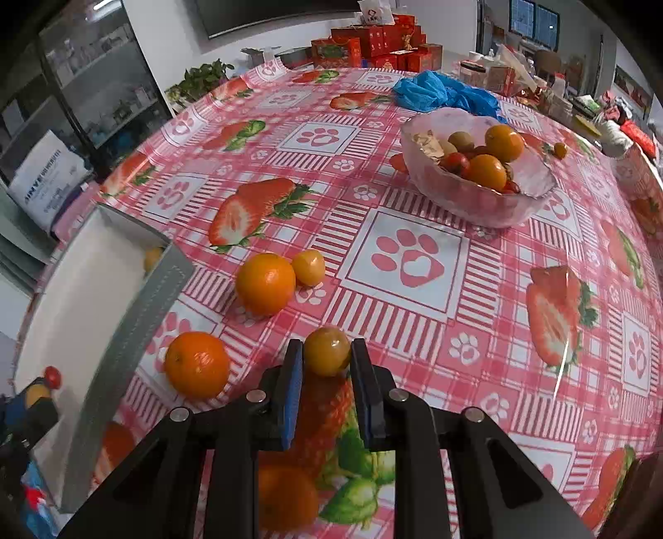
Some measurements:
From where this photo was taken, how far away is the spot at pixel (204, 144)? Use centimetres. 28.6 cm
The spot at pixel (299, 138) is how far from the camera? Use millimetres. 248 mm
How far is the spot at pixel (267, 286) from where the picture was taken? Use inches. 5.1 in
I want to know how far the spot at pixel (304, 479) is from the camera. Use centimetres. 9.7 cm
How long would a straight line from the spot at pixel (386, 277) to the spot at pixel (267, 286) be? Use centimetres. 7.1 cm
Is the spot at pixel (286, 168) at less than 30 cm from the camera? yes
